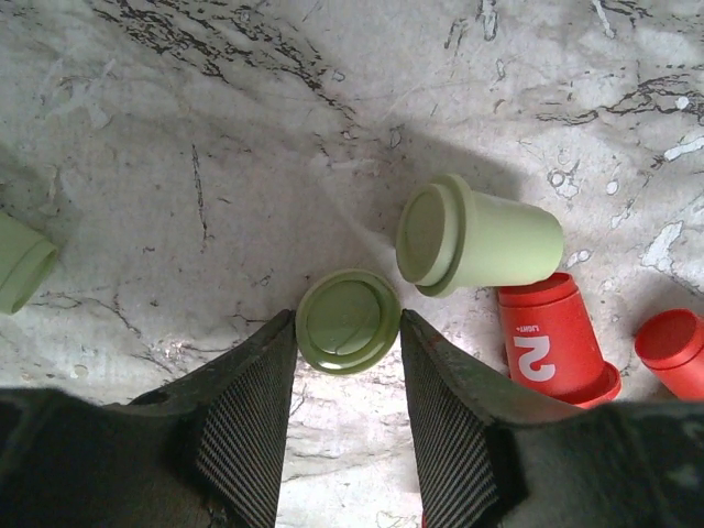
How far away from the viewer does pixel [700, 337] sit (cm)?
14.2 cm

Estimate, in the real 3D scene, the distance from pixel [700, 337] to pixel [289, 504]. (in cm)
16.3 cm

So how far is pixel [287, 287] from pixel [79, 95] (cm)?
8.5 cm

